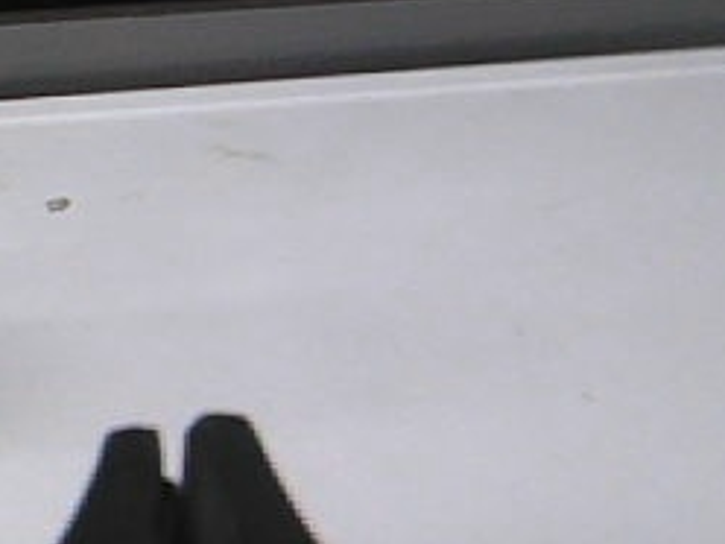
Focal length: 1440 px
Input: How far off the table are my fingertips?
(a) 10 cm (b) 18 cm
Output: (b) 18 cm
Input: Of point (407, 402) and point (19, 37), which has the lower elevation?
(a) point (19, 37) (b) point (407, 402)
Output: (b) point (407, 402)
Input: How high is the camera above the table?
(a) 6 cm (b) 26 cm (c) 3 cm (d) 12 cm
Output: (b) 26 cm
